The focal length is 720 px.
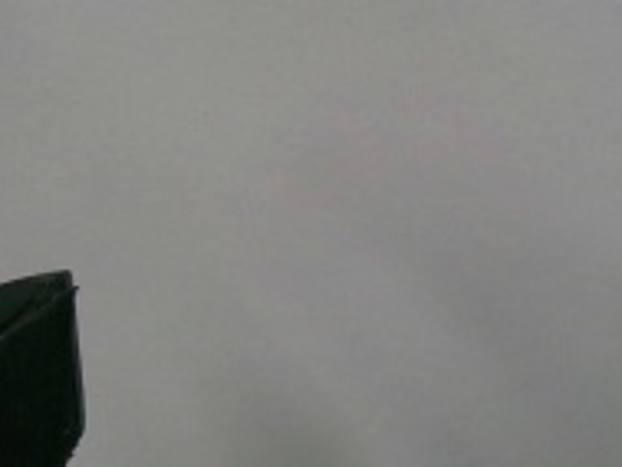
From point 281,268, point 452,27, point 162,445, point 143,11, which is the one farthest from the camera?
point 143,11

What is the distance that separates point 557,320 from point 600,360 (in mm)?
13

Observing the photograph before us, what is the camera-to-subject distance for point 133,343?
18.2 cm

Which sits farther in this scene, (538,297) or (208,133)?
(208,133)

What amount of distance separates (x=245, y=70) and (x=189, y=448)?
13.0 cm

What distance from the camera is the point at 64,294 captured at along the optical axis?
8.4cm

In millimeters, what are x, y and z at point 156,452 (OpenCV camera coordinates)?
(-35, 49, 163)

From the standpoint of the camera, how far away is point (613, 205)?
0.180 metres

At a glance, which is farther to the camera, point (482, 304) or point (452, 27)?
point (452, 27)

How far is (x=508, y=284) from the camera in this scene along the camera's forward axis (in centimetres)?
17.2

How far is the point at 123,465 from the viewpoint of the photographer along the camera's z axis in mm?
162

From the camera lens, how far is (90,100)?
0.244 metres

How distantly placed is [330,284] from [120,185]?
7.6 cm

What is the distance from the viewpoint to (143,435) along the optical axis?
0.165 meters

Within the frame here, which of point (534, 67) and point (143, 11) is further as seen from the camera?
point (143, 11)

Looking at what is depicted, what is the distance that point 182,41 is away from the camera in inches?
10.10

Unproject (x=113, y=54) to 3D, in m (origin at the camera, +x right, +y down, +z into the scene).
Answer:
(-0.070, -0.064, 0.259)

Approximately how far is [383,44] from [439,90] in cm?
3.0

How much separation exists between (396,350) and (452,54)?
0.108 metres

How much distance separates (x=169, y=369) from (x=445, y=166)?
0.302 feet

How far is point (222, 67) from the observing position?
0.243m

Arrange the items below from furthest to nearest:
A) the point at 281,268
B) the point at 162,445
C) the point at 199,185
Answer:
the point at 199,185 > the point at 281,268 > the point at 162,445

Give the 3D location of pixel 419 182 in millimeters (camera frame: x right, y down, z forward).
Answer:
(30, -14, 197)
